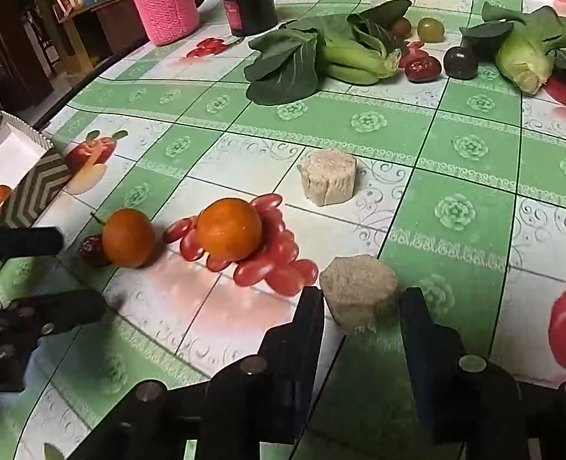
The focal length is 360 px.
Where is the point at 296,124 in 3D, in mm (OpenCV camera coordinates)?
(8, -71, 234)

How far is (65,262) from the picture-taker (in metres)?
0.213

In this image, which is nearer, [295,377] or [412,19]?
[295,377]

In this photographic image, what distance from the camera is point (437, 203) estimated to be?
16.8cm

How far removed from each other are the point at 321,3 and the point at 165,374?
439 millimetres

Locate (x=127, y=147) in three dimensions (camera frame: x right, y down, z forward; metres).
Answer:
(-0.134, -0.066, 0.276)

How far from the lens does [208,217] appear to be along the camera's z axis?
169 mm

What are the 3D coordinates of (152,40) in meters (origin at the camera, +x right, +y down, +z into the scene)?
(-0.197, -0.254, 0.427)

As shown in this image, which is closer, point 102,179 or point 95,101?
point 102,179

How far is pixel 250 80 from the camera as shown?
28.7 centimetres

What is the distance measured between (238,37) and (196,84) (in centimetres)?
10.8

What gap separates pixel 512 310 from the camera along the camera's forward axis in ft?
0.412

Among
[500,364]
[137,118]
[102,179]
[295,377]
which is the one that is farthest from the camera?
[137,118]

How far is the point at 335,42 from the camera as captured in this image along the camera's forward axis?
0.240m

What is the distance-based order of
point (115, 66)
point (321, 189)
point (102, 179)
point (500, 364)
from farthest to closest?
point (115, 66) > point (102, 179) > point (321, 189) > point (500, 364)

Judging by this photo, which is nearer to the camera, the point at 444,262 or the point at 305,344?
the point at 305,344

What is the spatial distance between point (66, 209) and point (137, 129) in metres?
0.093

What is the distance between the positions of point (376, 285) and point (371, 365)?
0.126 ft

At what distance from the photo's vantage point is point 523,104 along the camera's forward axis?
199mm

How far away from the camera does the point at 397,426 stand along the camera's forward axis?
114 millimetres

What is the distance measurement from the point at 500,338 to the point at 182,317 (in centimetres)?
14.4

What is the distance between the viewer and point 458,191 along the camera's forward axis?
16.9 cm

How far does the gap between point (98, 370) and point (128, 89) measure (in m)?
0.308
